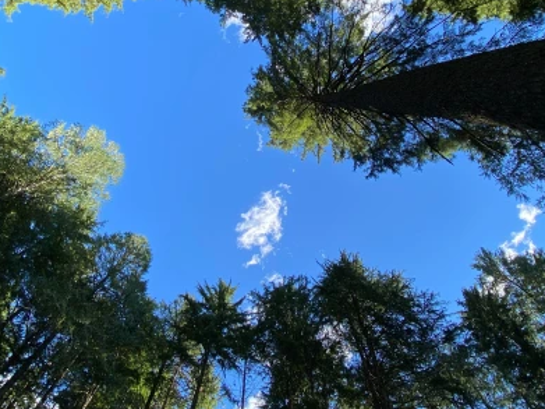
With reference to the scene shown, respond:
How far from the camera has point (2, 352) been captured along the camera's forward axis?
11874 millimetres

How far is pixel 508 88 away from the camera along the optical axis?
14.1 ft

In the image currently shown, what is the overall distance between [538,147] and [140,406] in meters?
12.6

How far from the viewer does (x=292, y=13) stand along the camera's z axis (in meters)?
8.27

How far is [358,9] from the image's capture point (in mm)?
8306

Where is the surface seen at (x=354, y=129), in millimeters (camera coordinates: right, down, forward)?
(2257, -2161, 10757)

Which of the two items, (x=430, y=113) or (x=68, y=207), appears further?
(x=68, y=207)

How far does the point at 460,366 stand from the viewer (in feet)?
31.7

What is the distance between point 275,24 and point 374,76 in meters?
2.80

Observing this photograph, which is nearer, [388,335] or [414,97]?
[414,97]

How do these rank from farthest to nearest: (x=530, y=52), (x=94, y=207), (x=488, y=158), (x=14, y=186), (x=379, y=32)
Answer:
(x=94, y=207) > (x=14, y=186) > (x=488, y=158) > (x=379, y=32) > (x=530, y=52)

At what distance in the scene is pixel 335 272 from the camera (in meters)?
12.5

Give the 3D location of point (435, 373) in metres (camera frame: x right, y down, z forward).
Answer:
(3.63, 3.61, 9.71)

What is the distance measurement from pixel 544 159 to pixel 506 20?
3179mm

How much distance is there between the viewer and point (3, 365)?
11.7 m

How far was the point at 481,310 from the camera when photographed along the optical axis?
1218 centimetres

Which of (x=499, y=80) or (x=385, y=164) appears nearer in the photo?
(x=499, y=80)

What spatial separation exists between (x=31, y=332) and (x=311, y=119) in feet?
33.7

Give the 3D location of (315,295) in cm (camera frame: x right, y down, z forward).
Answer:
(130, 257, 1267)

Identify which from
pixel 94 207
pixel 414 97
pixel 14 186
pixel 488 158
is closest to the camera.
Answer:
pixel 414 97

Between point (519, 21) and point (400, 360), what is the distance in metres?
7.85

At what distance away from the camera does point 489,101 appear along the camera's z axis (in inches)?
185

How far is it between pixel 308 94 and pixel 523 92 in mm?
6722
